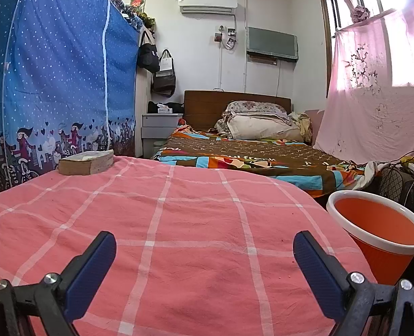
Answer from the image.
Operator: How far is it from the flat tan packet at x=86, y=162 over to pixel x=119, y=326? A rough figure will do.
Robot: ~35 cm
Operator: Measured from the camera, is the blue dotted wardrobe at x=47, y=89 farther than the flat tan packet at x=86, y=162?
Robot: yes
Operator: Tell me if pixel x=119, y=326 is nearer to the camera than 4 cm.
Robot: no
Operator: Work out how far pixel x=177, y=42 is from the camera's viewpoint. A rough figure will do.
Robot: ~244 cm
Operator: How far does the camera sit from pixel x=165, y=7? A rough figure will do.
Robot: ~229 cm
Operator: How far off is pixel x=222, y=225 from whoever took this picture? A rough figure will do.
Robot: ~23 cm
